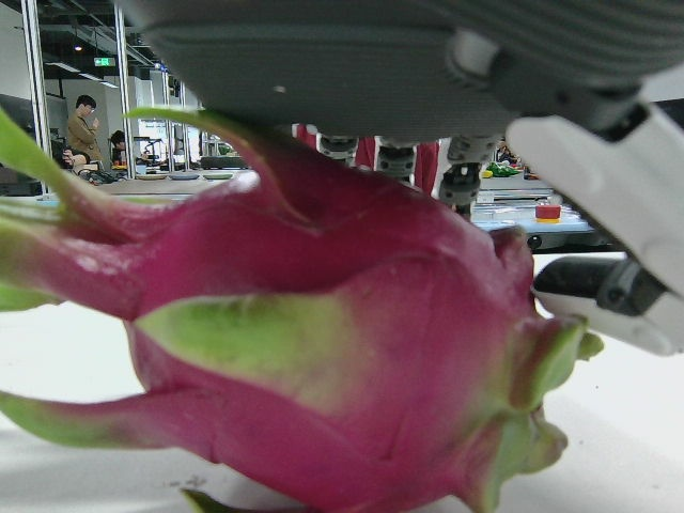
> Give the pixel coordinates of a dragon fruit.
(321, 362)
> What's the depth of the point at (549, 153) in this frame? A rough figure will do. Reply in plain English.
I'd estimate 8cm.
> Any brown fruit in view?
no
